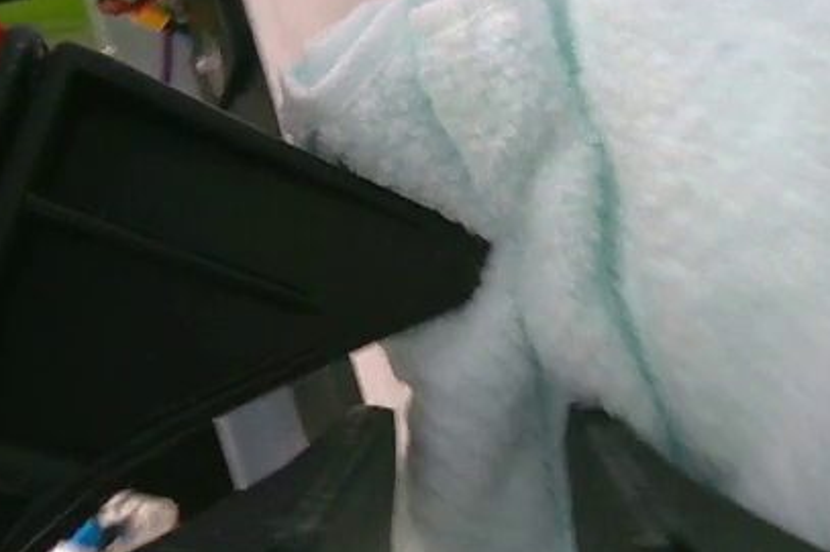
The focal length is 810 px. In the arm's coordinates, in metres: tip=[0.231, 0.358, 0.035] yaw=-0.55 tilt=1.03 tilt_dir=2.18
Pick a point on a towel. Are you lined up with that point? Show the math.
Towel: at (790, 147)
Going straight down, the gripper lands at: (469, 413)
Gap right in the picture ≈ 0.038 m
Gap up in the picture ≈ 0.056 m
Picture right, in the arm's axes = (cos(yaw), sin(yaw)) = (cos(-0.55), sin(-0.55)) = (0.853, -0.523)
Picture up, in the arm's axes = (-sin(yaw), cos(yaw)) = (0.523, 0.853)
Move = gap right * picture right + gap up * picture up = 0.038 * (0.853, -0.523) + 0.056 * (0.523, 0.853) = (0.062, 0.028) m
New position = tip + move = (0.231, 0.358) + (0.062, 0.028) = (0.293, 0.386) m
Length of the move = sqrt(0.062^2 + 0.028^2) = 0.068 m
Lined up (within 0.02 m)? 0.068 >= 0.02, so no
